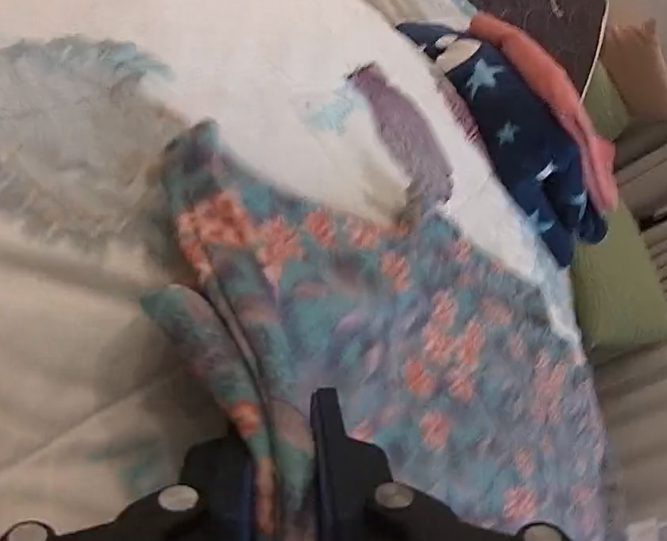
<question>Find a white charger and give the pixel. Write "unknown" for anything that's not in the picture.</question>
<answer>unknown</answer>
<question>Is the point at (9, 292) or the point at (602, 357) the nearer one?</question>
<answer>point at (9, 292)</answer>
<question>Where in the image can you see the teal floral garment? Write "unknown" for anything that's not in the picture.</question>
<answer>(408, 329)</answer>
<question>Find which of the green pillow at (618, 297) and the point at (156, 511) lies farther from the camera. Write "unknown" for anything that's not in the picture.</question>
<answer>green pillow at (618, 297)</answer>
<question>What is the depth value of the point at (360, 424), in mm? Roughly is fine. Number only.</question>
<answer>160</answer>
